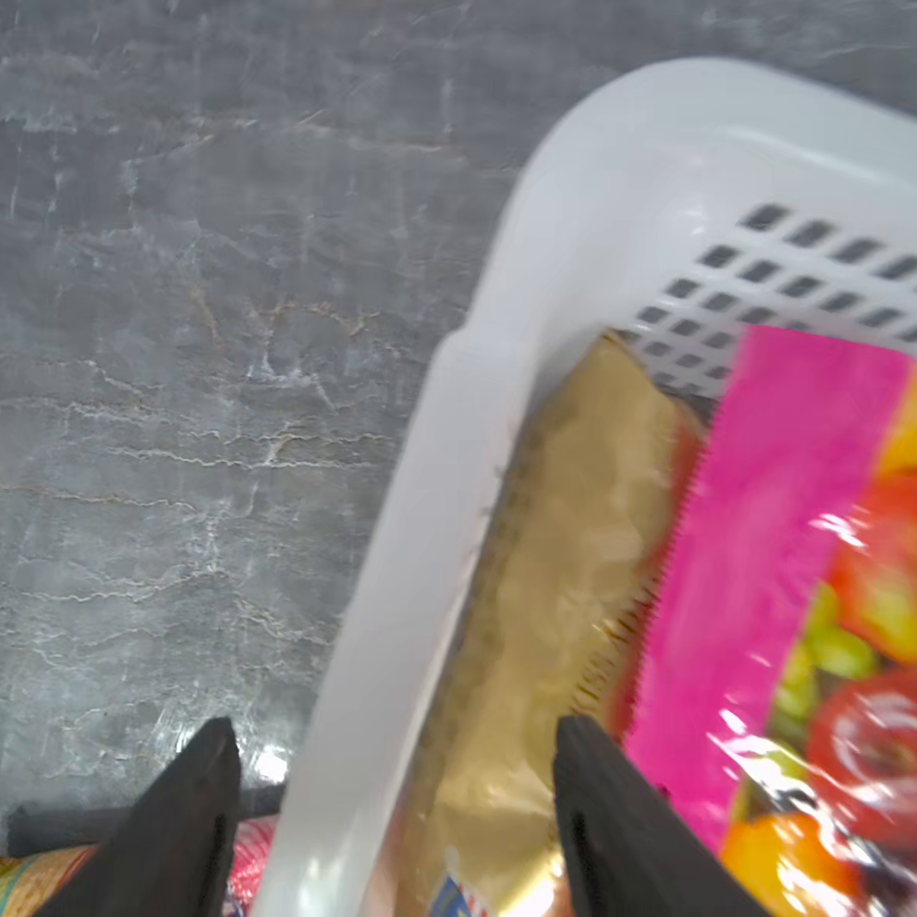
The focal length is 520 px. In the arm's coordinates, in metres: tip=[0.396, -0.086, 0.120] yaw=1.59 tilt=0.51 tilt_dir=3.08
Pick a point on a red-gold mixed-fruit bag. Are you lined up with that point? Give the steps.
Red-gold mixed-fruit bag: at (870, 733)
Going straight down, the gripper lands at: (389, 741)
Gap right in the image ≈ 0.108 m
Gap up in the image ≈ -0.008 m
Image right, in the arm's axes = (cos(yaw), sin(yaw)) = (cos(1.59), sin(1.59)) = (-0.019, 1.000)
Image up, in the arm's axes = (-sin(yaw), cos(yaw)) = (-1.000, -0.019)
Move = gap right * image right + gap up * image up = 0.108 * (-0.019, 1.000) + (-0.008) * (-1.000, -0.019) = (0.006, 0.108) m
Target = tip + move = (0.396, -0.086) + (0.006, 0.108) = (0.402, 0.022) m
Length of the move = sqrt(0.006^2 + 0.108^2) = 0.108 m
Lined up (within 0.02 m)? 0.108 >= 0.02, so no
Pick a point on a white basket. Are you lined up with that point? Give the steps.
White basket: at (722, 199)
Going straight down, the gripper lands at: (389, 741)
Gap right in the image ≈ 0.071 m
Gap up in the image ≈ 0.100 m
Image right, in the arm's axes = (cos(yaw), sin(yaw)) = (cos(1.59), sin(1.59)) = (-0.019, 1.000)
Image up, in the arm's axes = (-sin(yaw), cos(yaw)) = (-1.000, -0.019)
Move = gap right * image right + gap up * image up = 0.071 * (-0.019, 1.000) + 0.100 * (-1.000, -0.019) = (-0.101, 0.069) m
Target = tip + move = (0.396, -0.086) + (-0.101, 0.069) = (0.295, -0.017) m
Length of the move = sqrt((-0.101)^2 + 0.069^2) = 0.122 m
Lined up (within 0.02 m)? 0.122 >= 0.02, so no
